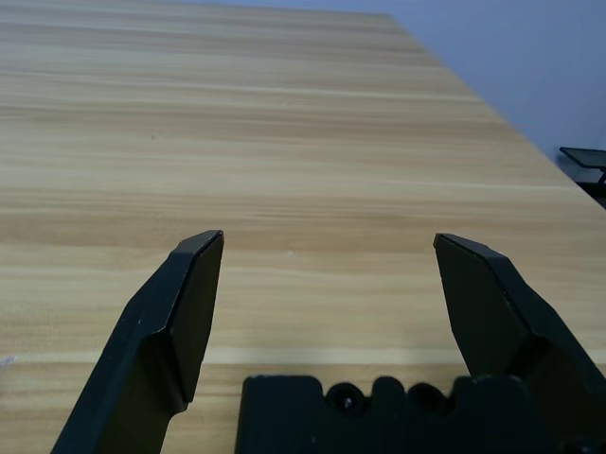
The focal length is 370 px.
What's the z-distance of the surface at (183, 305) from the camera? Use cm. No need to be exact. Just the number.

9

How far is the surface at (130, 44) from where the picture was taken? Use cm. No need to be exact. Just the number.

54

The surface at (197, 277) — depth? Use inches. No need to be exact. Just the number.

4

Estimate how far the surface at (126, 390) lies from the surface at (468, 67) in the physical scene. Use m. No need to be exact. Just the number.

0.83

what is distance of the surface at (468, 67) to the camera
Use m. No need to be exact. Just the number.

0.73

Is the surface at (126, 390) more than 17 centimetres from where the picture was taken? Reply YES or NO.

NO

